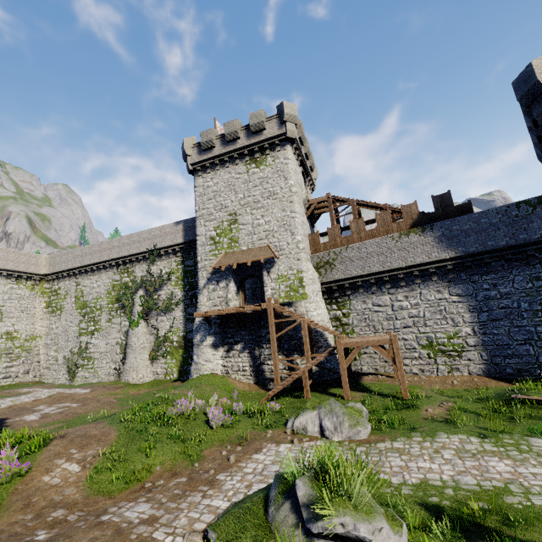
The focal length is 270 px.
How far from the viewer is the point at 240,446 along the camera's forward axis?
10922mm

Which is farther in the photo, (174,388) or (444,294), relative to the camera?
(174,388)

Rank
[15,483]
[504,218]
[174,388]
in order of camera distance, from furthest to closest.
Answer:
[174,388]
[504,218]
[15,483]

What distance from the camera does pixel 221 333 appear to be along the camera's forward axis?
2306cm

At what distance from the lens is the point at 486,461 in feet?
26.5

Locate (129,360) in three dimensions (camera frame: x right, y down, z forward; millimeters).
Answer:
(-14370, 9051, 27453)

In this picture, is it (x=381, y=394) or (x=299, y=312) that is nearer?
(x=381, y=394)

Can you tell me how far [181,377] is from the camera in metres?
26.4

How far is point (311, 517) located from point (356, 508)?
883 mm

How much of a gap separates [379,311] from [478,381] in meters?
6.90

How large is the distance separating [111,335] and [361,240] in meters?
28.2

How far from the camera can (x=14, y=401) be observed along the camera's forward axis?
21.9 m

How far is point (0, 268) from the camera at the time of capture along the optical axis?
101 feet

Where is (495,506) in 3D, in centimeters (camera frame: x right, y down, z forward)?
(518, 541, 624)

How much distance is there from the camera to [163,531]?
6.34m

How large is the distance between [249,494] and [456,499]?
5.16m

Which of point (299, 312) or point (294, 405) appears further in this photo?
point (299, 312)

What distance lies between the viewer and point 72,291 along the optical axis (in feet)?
110

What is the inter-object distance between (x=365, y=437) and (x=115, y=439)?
9927mm

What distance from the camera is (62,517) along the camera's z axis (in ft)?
23.2

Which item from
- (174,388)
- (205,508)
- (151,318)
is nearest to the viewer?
(205,508)

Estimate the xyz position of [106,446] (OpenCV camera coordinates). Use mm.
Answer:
(-6301, 6722, 10367)

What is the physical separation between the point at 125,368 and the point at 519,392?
30321 millimetres
